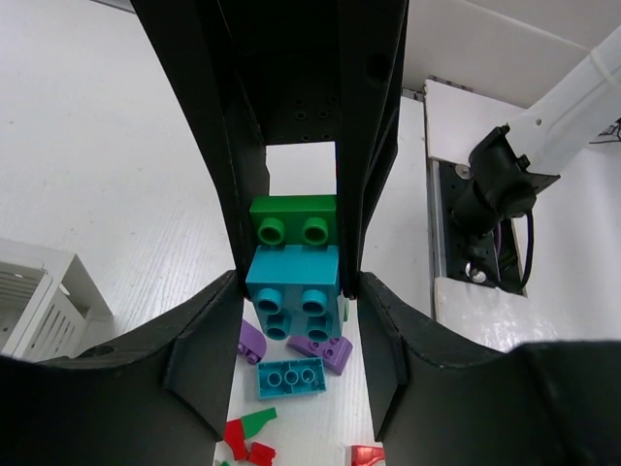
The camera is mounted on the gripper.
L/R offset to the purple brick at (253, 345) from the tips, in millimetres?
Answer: left by 49 millimetres
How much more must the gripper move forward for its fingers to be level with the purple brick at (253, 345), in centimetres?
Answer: 6.3 centimetres
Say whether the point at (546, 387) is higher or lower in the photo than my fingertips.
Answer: lower
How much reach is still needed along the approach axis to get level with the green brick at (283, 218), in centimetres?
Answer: 0.9 centimetres
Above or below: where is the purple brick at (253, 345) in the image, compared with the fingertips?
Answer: below
